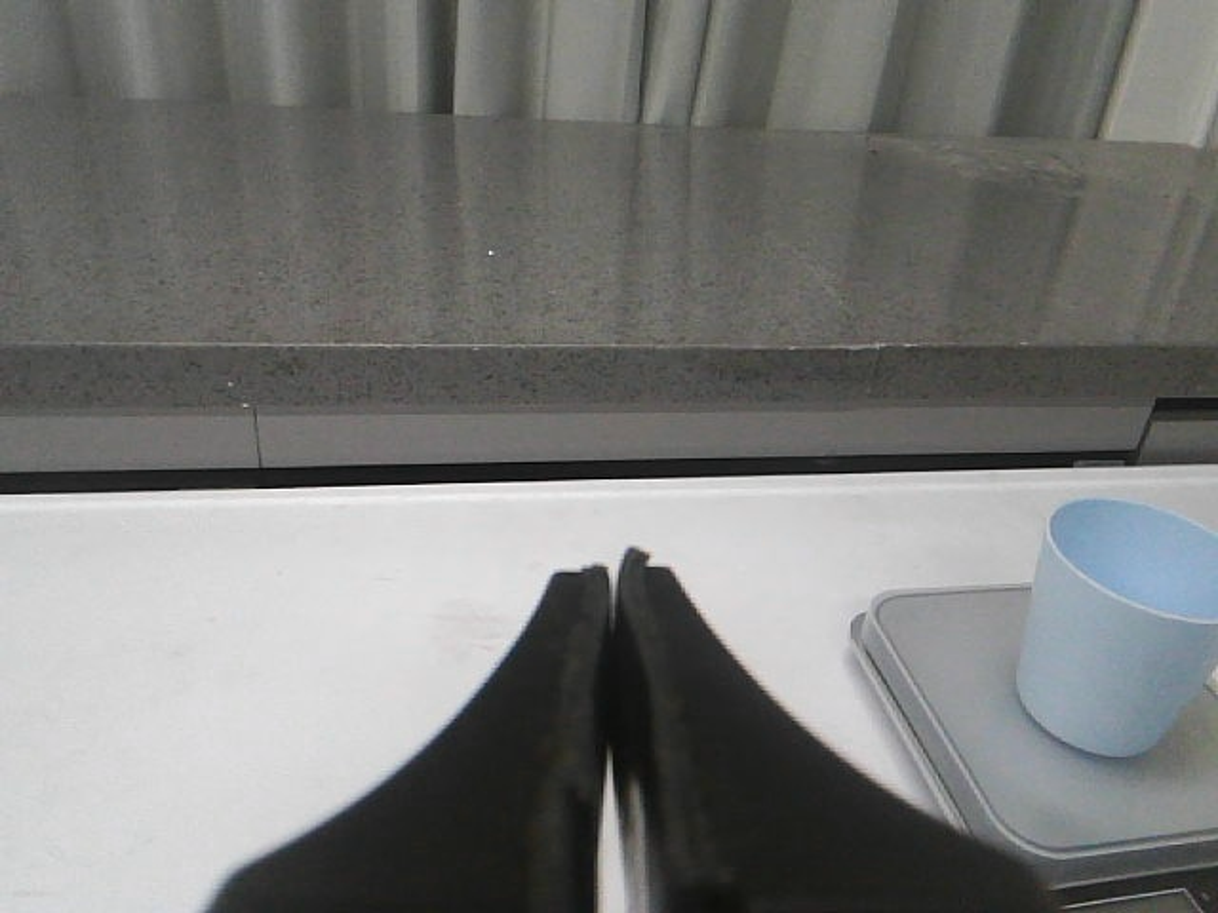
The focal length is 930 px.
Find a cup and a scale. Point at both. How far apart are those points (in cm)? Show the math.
Cup: at (1123, 617), depth ≈ 33.5 cm
Scale: at (1118, 832), depth ≈ 34.6 cm
Difference in the image plane ≈ 8.2 cm
Depth difference = 34.6 - 33.5 = 1.1 cm
Total distance = sqrt(difference in the image plane^2 + depth difference^2) = sqrt(8.2^2 + 1.1^2) = 8.3 cm
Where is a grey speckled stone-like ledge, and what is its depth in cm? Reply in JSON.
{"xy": [204, 255], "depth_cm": 62.7}
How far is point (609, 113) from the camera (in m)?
1.105
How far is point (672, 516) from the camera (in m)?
0.567
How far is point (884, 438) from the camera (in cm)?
62.8
